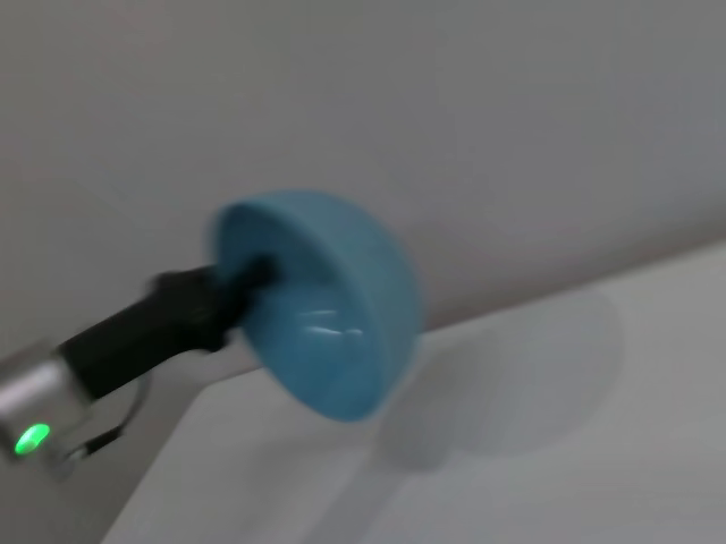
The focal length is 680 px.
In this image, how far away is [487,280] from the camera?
0.567 metres

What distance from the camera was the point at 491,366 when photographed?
511mm

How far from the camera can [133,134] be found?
56.2cm

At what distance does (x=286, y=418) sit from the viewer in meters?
0.706

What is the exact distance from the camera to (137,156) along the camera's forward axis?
0.581 metres

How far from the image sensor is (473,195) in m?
0.506

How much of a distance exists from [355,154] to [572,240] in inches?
6.78

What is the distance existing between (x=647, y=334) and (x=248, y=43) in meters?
0.318

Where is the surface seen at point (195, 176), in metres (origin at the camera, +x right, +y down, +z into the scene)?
(-0.147, -0.082, 0.579)

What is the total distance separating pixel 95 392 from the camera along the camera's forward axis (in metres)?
0.409

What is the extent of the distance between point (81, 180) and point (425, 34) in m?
0.367

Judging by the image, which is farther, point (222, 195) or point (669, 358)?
point (222, 195)

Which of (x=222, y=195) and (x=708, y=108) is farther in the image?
(x=222, y=195)

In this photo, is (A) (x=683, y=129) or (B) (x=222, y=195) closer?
(A) (x=683, y=129)

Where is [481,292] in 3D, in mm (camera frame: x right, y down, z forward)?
(94, 16, 579)

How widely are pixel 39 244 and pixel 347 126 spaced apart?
41.1 cm

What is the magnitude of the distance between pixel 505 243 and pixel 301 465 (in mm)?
270

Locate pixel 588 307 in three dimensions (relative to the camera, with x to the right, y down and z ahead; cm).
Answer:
(15.1, 2.4, 47.9)

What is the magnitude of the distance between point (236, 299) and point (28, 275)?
44.5cm

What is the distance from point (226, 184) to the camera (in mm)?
575

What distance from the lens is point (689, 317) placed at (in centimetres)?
40.8
